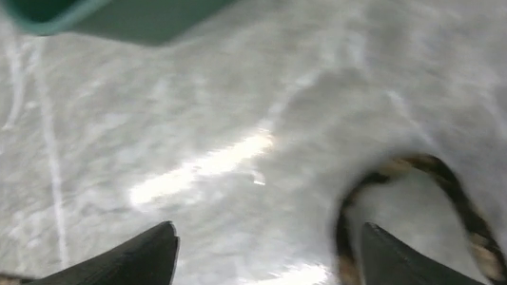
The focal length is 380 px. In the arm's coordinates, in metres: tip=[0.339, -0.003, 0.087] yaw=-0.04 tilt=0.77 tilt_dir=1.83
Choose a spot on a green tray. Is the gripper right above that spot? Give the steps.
Green tray: at (141, 2)
Where the gripper would land: (308, 199)
Offset right in the picture ≈ -0.062 m
Offset up in the picture ≈ 0.097 m
Picture right, in the arm's axes = (cos(yaw), sin(yaw)) = (cos(-0.04), sin(-0.04)) = (0.999, -0.040)
Picture up, in the arm's axes = (-sin(yaw), cos(yaw)) = (0.040, 0.999)
Move = offset right × picture right + offset up × picture up = -0.062 × (0.999, -0.040) + 0.097 × (0.040, 0.999) = (-0.058, 0.099) m
New position = tip + move = (0.339, -0.003) + (-0.058, 0.099) = (0.281, 0.096) m
Distance to move = √((-0.058)² + 0.099²) = 0.115 m
Lined up (within 0.02 m)? 0.115 ≥ 0.02, so no
